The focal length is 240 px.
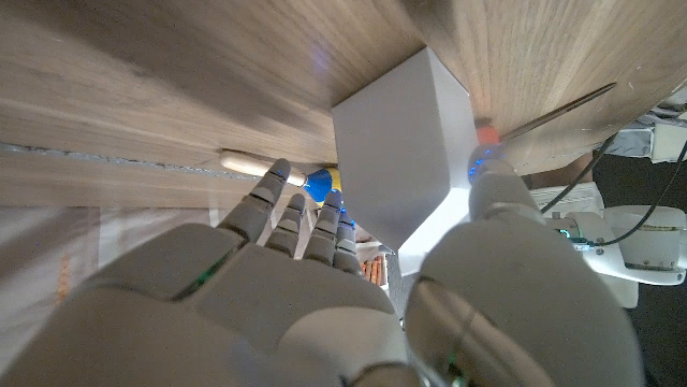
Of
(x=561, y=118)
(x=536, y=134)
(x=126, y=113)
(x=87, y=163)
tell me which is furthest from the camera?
(x=536, y=134)

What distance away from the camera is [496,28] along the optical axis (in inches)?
4.99

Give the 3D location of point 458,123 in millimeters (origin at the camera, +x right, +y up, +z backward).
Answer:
(70, 46, -150)

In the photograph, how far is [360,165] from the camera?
158 millimetres

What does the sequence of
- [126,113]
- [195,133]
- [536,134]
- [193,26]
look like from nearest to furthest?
1. [193,26]
2. [126,113]
3. [195,133]
4. [536,134]

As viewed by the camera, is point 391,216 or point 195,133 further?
point 195,133

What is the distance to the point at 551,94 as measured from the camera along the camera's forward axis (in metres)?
0.21

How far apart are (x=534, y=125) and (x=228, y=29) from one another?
31.0cm

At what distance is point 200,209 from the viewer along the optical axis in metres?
0.52

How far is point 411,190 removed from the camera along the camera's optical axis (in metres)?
0.14

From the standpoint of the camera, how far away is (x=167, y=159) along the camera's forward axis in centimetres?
24.0

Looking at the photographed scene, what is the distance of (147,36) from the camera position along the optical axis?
105 millimetres

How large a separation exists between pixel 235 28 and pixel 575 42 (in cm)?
19.3

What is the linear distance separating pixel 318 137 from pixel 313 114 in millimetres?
44

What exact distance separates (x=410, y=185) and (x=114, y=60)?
15.9 centimetres

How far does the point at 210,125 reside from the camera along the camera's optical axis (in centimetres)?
18.6

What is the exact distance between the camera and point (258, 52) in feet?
0.40

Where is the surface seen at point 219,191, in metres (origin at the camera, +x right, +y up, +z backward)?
(-0.212, 0.015, -0.397)

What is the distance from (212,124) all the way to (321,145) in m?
0.11

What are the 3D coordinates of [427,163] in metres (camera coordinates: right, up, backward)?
(0.043, 0.019, -0.130)

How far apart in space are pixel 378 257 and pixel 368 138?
2.989ft

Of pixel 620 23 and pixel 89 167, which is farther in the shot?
pixel 89 167

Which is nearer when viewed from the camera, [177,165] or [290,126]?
[290,126]
